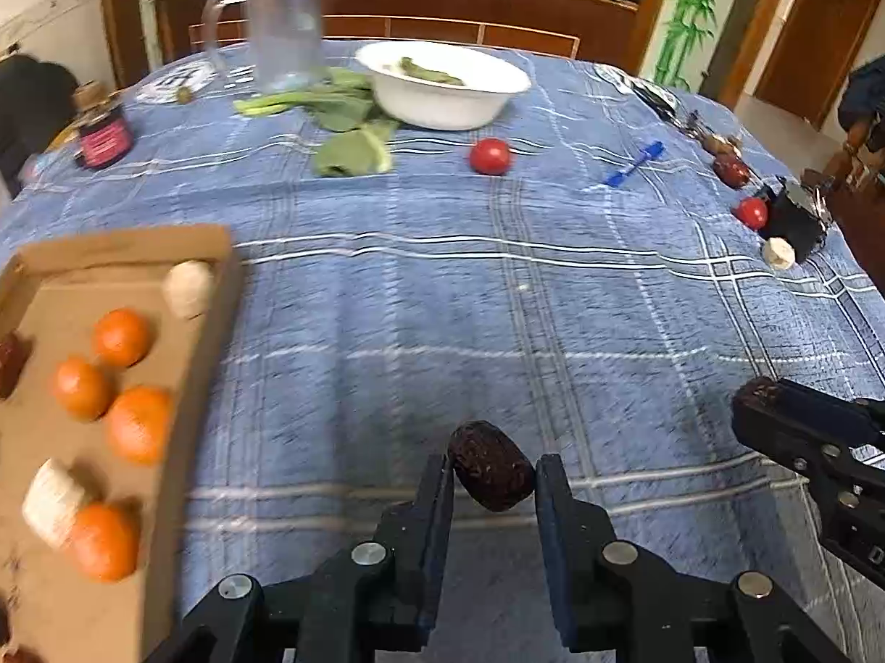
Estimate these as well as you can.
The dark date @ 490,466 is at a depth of 12 centimetres.
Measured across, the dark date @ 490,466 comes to 2 centimetres.
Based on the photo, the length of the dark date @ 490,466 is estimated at 3 centimetres.
